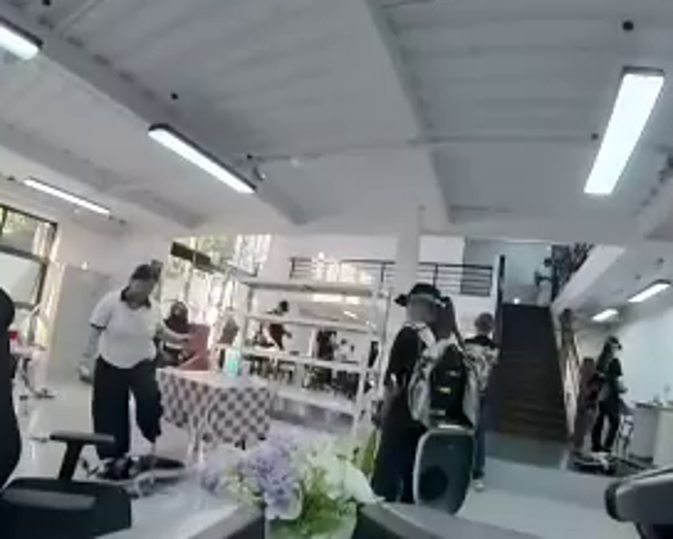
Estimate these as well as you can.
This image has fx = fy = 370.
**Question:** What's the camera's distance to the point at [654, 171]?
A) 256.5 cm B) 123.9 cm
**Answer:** A

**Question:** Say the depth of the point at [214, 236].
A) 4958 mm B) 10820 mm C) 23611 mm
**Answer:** A

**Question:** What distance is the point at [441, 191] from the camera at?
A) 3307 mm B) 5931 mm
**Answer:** A

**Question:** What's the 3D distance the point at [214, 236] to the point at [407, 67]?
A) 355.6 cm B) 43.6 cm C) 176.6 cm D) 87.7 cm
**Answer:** A

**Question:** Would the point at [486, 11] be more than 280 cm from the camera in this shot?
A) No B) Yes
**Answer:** A

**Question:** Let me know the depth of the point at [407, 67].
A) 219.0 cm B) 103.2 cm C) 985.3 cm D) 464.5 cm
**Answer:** A

